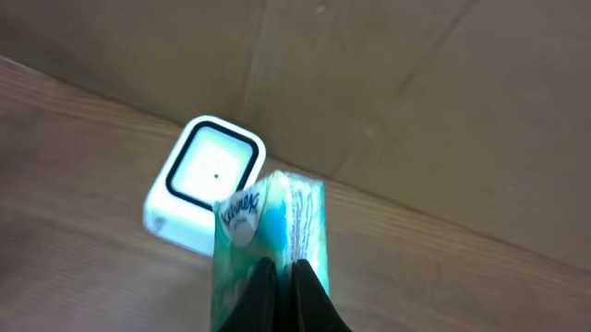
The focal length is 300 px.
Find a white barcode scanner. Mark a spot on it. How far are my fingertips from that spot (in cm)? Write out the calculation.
Where the fingertips would meet: at (292, 274), depth ≈ 9.5 cm
White barcode scanner: at (212, 166), depth ≈ 29.8 cm
Ahead = object depth - fingertip depth = 29.8 - 9.5 = 20.3 cm
Right of the fingertips ≈ -8.0 cm
Down from the fingertips ≈ -3.3 cm
Distance = sqrt(ahead^2 + right^2 + down^2) = sqrt(20.3^2 + (-8.0)^2 + (-3.3)^2) = 22.1 cm
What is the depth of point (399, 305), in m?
0.36
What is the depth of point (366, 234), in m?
0.40
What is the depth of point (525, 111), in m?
0.27
